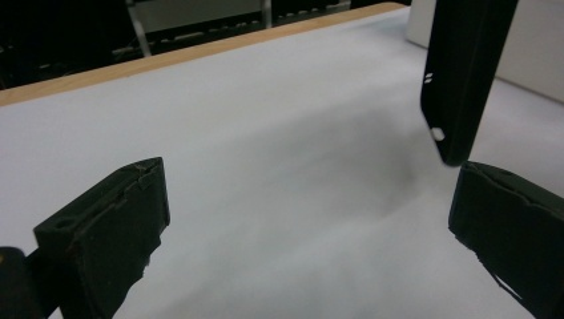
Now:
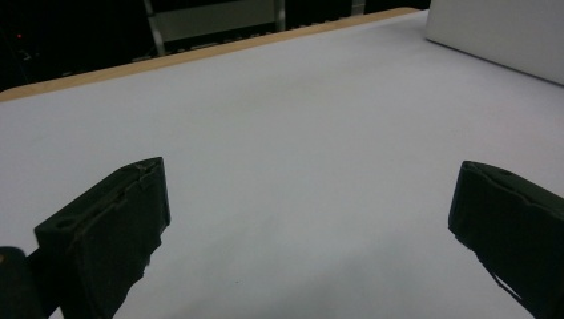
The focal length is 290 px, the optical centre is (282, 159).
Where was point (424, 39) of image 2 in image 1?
[406, 40]
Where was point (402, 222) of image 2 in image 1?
[374, 247]
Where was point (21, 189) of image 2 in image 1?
out of view
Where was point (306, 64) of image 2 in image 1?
[286, 69]
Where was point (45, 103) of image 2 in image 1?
[10, 115]
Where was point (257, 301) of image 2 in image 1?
out of view
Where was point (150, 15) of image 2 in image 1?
[131, 5]
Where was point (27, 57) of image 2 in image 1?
[1, 51]
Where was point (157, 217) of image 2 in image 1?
on the gripper
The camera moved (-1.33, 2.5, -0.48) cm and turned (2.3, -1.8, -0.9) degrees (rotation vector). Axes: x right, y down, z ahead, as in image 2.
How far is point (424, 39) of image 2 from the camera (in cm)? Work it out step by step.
Same point in image 1: (406, 40)
Lens distortion: small
Corrected for the turn = (406, 40) rotated by (-2.3, 1.8, 0.9) degrees = (417, 54)
Shift in y = 54 − 39 = 15 px
Pixels from centre = 54 − 159 = -105 px
Depth = (focal length × move down − pixels from centre × move ahead) ÷ shift = (290 × 2.5 − (-105) × (-0.48)) ÷ 15 = (725 − 50.4) ÷ 15 = 674.6 ÷ 15 = 45.0 cm
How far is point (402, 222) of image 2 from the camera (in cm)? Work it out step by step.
Same point in image 1: (374, 247)
Lens distortion: small
Corrected for the turn = (374, 247) rotated by (-2.3, 1.8, 0.9) degrees = (384, 262)
Shift in y = 262 − 222 = 40 px
Pixels from centre = 262 − 159 = 103 px
Depth = (focal length × move down − pixels from centre × move ahead) ÷ shift = (290 × 2.5 − 103 × (-0.48)) ÷ 40 = (725 − (-49.44)) ÷ 40 = 774.44 ÷ 40 = 19.4 cm
